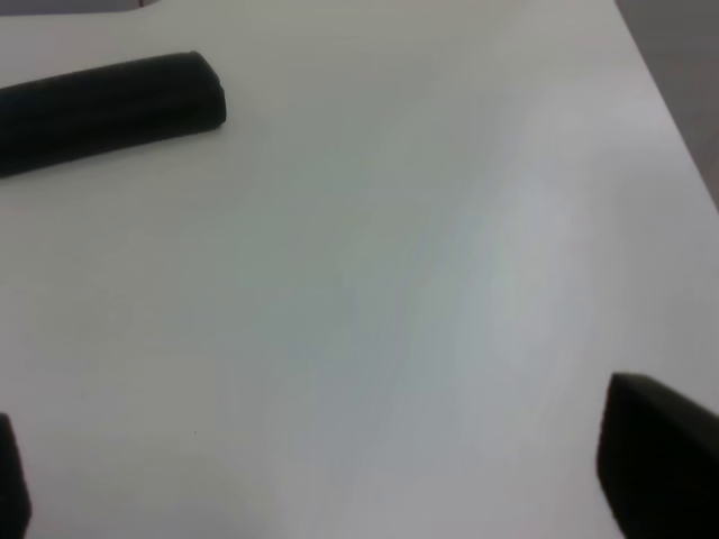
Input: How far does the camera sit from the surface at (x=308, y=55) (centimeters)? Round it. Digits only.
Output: 54
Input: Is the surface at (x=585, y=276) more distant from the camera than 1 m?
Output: nope
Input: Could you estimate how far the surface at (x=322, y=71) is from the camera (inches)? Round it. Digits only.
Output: 21
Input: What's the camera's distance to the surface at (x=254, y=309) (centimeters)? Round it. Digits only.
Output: 41
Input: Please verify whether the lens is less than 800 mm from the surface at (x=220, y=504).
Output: yep
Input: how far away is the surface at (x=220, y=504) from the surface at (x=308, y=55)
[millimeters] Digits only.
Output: 350
